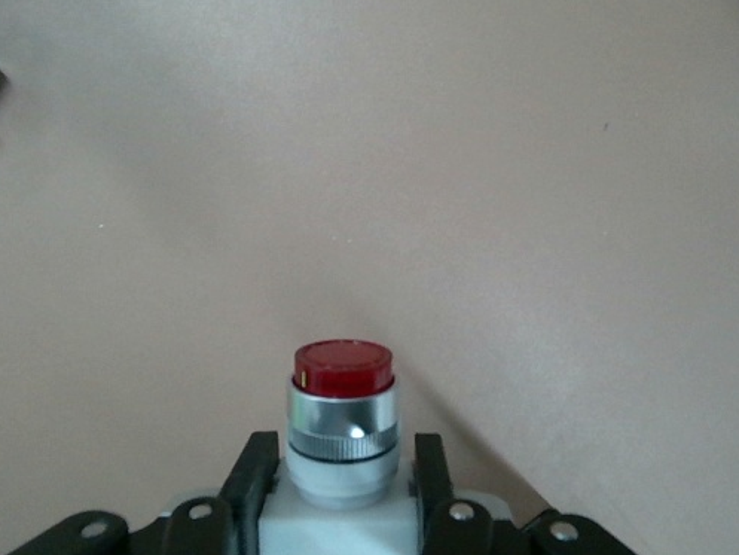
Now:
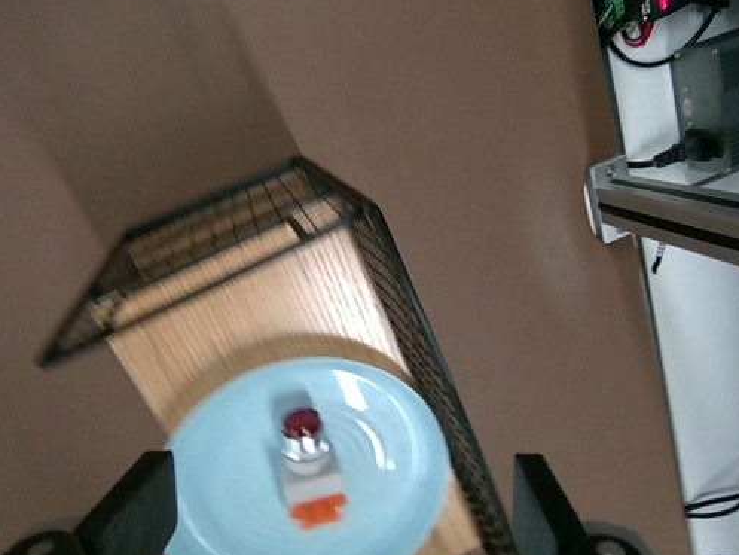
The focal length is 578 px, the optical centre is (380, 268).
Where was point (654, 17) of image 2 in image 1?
out of view
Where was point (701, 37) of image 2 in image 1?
out of view
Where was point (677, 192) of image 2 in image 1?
out of view
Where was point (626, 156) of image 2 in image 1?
out of view
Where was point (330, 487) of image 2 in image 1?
out of view
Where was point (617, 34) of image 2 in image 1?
out of view
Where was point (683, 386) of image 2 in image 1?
out of view
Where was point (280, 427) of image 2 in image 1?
out of view
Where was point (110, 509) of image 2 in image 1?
on the gripper
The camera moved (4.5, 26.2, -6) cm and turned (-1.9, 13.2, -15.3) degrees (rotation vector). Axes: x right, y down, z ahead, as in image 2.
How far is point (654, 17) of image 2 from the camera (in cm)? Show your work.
Same point in image 1: out of view, so can't triangulate
Depth by eye ≈ 51.3 cm
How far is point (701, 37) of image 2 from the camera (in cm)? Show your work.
Same point in image 1: out of view, so can't triangulate
Depth by eye ≈ 54.9 cm
